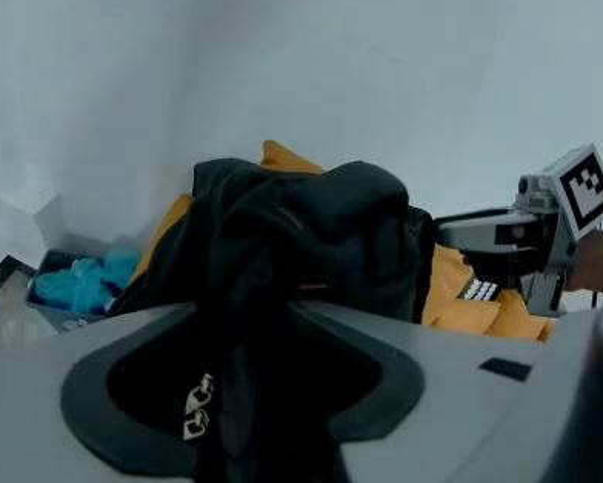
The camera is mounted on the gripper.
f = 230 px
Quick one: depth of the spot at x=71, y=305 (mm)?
I'd say 380 millimeters.

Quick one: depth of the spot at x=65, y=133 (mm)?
309 millimeters.

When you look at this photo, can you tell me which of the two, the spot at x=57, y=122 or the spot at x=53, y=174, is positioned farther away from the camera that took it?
It would be the spot at x=53, y=174.

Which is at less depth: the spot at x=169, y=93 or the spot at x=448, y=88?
The spot at x=169, y=93 is nearer the lens.

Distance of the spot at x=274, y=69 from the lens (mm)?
It's roughly 331 millimeters from the lens.

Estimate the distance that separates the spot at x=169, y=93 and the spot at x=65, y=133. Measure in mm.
Best guess: 293 millimeters.

